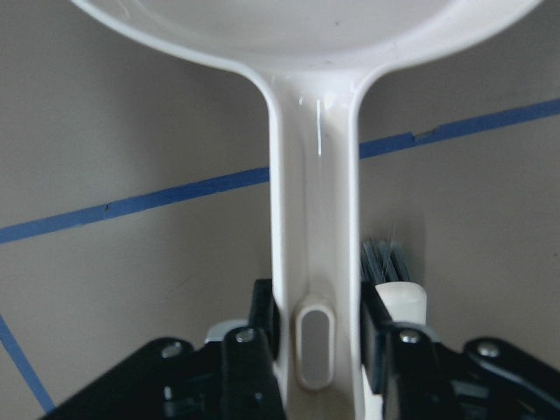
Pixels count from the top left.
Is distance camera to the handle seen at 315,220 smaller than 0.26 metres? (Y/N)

Y

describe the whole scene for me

A black gripper is at the bottom of the view around the narrow handle of a glossy white object that flares out at the top. Behind it is a white item with dark bristles, partly hidden. The grey surface underneath has strips of blue tape on it.

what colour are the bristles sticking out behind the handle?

They're dark grey, close to black.

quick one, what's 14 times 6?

14 times 6 is 84.

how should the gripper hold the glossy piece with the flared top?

Close the jaws evenly on both sides of its narrow handle and keep a steady grip, since the glossy surface could slip.

